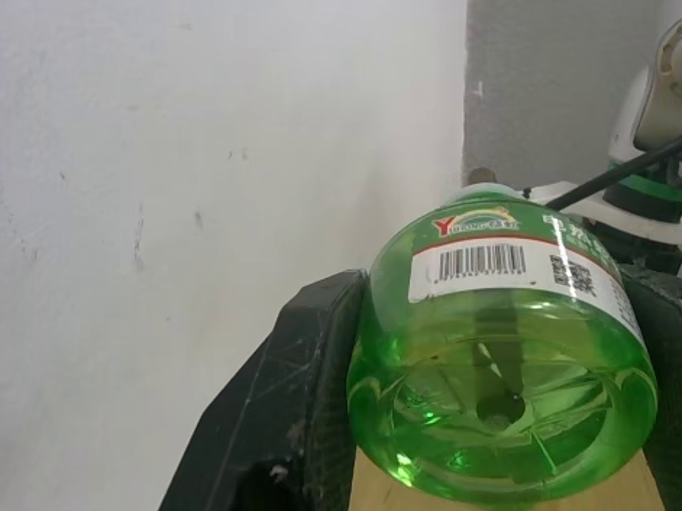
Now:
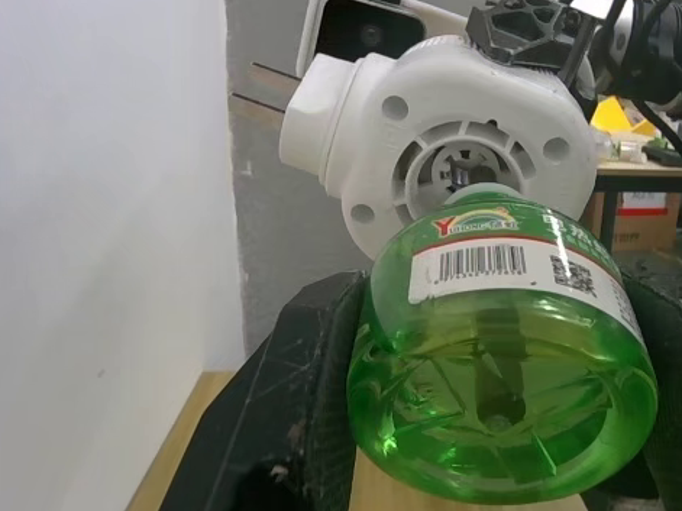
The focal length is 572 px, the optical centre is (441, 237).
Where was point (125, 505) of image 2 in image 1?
hidden
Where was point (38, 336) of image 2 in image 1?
[316, 216]
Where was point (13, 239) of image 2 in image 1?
[305, 127]
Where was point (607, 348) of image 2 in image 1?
on the gripper
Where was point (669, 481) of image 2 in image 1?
on the gripper
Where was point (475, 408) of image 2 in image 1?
on the gripper
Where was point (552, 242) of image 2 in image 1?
on the gripper
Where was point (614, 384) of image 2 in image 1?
on the gripper
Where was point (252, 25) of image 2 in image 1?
out of view
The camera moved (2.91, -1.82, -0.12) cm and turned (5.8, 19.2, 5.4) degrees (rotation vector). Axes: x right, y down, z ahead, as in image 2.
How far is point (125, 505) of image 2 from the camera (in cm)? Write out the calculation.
Same point in image 1: hidden, so can't triangulate
Estimated depth ≈ 35.6 cm
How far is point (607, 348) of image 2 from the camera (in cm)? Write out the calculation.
Same point in image 1: it moves with the camera, so can't triangulate
Estimated depth ≈ 7.1 cm
